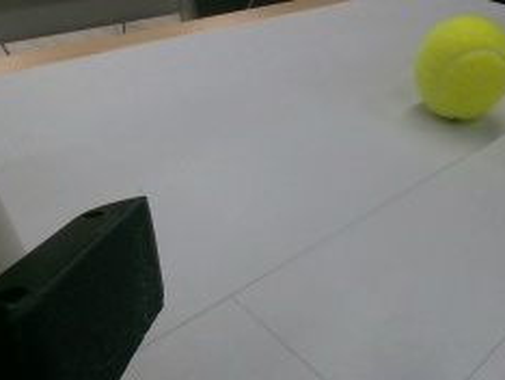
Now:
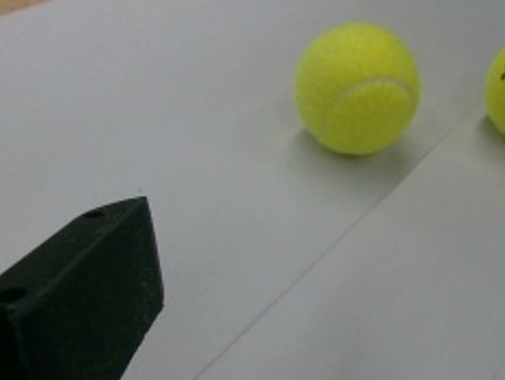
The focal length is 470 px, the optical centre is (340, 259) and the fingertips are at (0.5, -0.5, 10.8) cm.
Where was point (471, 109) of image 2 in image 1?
out of view
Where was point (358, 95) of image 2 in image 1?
[468, 59]
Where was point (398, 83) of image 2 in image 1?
[498, 53]
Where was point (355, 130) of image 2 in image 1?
[462, 89]
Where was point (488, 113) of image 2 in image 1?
out of view
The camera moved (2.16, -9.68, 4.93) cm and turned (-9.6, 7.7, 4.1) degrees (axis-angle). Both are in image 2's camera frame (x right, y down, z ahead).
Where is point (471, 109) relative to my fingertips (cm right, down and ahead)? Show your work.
Match in image 1: out of view, so can't triangulate
Depth by eye ≈ 31.3 cm
Right of the camera = (x - centre x) · depth / focal length = (471 - 340) · 31.3 / 470 = 8.7 cm
Down from the camera = (y - centre y) · depth / focal length = (109 - 259) · 31.3 / 470 = -10.0 cm
From the fingertips = (right, down, depth) - fingertips = (8.7, -10.0, 31.3) - (0.5, -0.5, 10.8) = (8.2, -9.5, 20.5) cm
Between the fingers? no
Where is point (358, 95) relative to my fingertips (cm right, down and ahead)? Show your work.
Match in image 1: (468, 59)
Lens distortion: small
Without the rotation = (468, 59) rotated by (9.6, -7.7, -4.1) degrees = (392, -42)
Disparity in y = -42 - 95 = -137 px
Pixels from centre = -42 - 259 = -301 px
Depth = (focal length · move down - pixels from centre · move ahead) / disparity = (470 · (-9.68) - (-301) · 4.93) / (-137) = (-4549.6 - (-1483.93)) / (-137) = -3065.67 / (-137) = 22.4 cm
Right of the camera = (x - centre x) · depth / focal length = (358 - 340) · 22.4 / 470 = 0.9 cm
Down from the camera = (y - centre y) · depth / focal length = (95 - 259) · 22.4 / 470 = -7.8 cm
From the fingertips = (right, down, depth) - fingertips = (0.9, -7.8, 22.4) - (0.5, -0.5, 10.8) = (0.4, -7.3, 11.6) cm
Between the fingers? no
